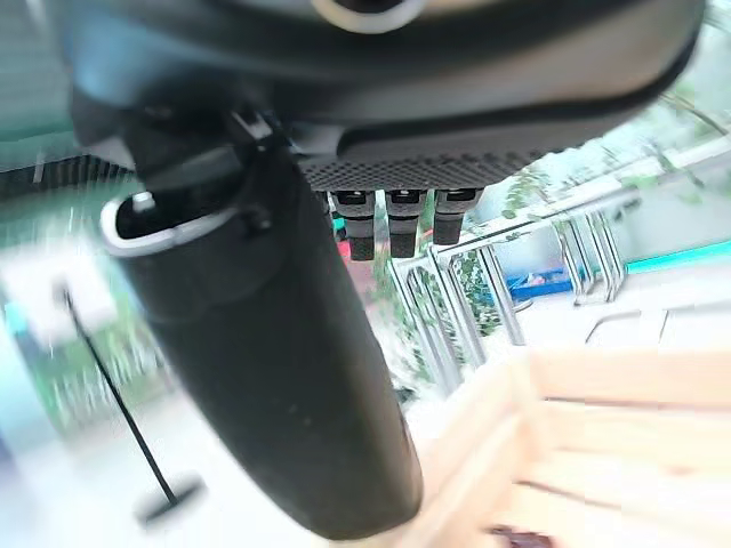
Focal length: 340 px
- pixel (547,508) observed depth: 34.6 centimeters
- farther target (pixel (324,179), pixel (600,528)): Pixel (600,528)
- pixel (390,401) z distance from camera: 9.2 centimeters
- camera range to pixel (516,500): 37.1 centimeters
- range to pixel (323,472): 8.3 centimeters
